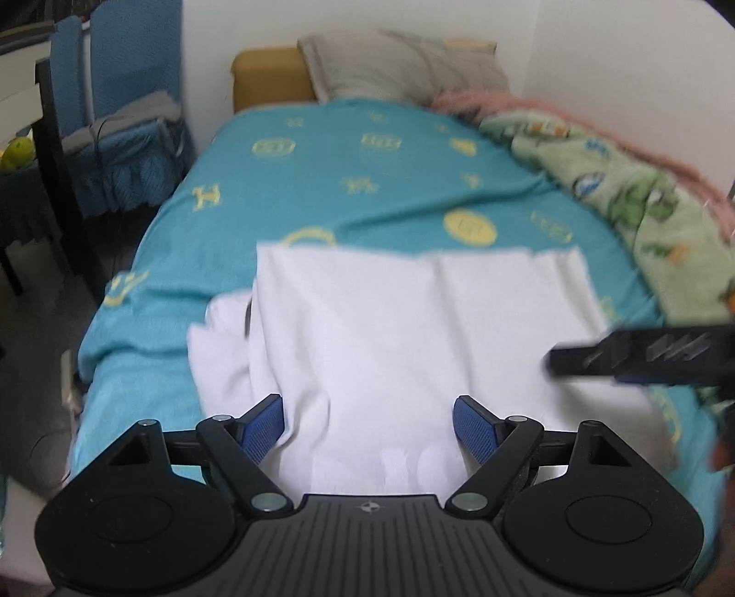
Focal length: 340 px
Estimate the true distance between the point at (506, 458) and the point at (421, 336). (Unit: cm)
14.0 centimetres
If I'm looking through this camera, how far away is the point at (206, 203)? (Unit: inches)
14.9 inches
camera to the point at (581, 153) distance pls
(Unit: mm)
554 millimetres
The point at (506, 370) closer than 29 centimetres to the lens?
yes
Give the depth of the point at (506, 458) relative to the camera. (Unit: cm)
7.6 centimetres
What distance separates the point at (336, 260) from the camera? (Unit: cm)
25.0 centimetres
